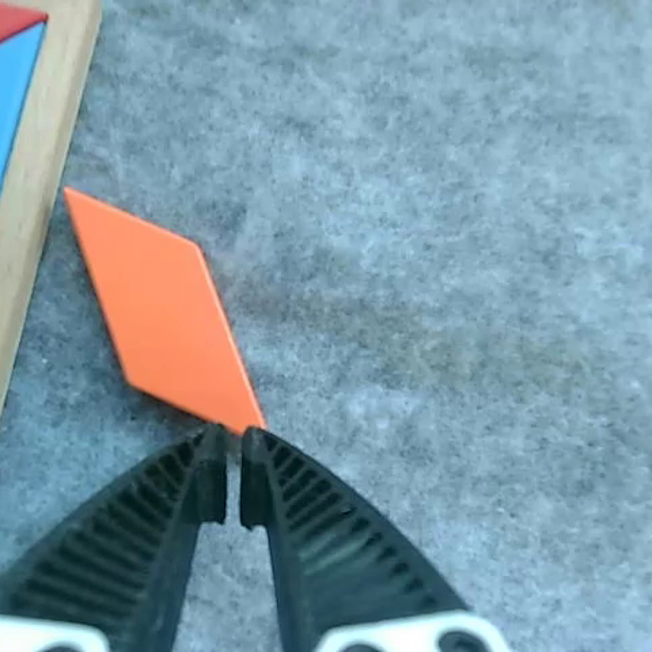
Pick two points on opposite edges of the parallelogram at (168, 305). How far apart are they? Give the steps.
Physical size: about 2.5 cm
Edges: (108, 328), (215, 289)
Size in the image = sqrt((215 - 108)^2 + (328 - 289)^2) = 114 px
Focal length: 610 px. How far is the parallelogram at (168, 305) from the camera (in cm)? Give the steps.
Depth = focal length * physical size / size in the image = 610 * 2.5 / 114 = 13.4 cm
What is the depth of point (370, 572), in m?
0.085
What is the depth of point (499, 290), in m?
0.154
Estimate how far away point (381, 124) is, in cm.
16.1
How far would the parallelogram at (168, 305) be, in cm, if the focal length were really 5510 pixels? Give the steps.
Depth = focal length * physical size / size in the image = 5510 * 2.5 / 114 = 120.8 cm
